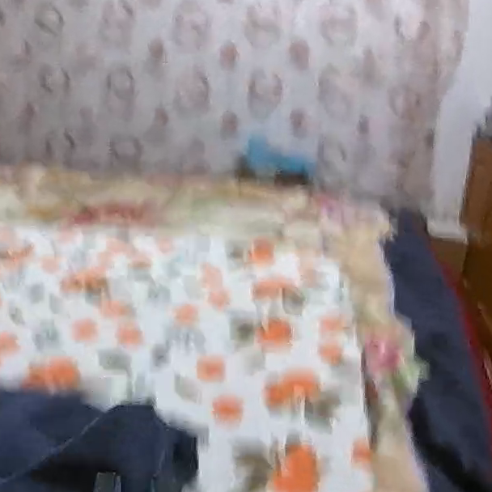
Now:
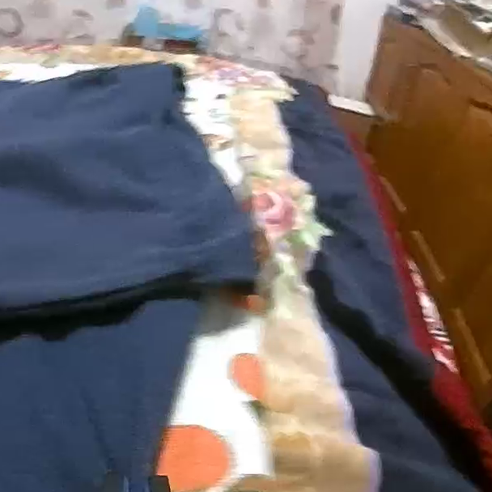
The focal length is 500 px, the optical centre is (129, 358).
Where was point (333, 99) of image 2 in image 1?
[432, 226]
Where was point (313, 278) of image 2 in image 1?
[412, 418]
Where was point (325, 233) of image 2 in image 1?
[423, 376]
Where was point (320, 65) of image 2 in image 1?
[418, 191]
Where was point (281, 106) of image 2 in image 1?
[384, 246]
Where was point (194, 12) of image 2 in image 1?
[301, 142]
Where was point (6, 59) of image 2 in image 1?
[133, 194]
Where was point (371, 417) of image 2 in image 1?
out of view
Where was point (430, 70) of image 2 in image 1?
out of view
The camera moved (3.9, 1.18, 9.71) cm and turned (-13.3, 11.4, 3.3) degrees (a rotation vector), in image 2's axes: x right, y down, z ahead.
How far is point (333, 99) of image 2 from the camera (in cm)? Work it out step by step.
Same point in image 1: (432, 226)
Lens distortion: too large to triangulate
Depth by eye ≈ 177.3 cm
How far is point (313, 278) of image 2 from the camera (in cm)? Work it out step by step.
Same point in image 1: (412, 418)
Lens distortion: too large to triangulate
Depth by eye ≈ 61.7 cm
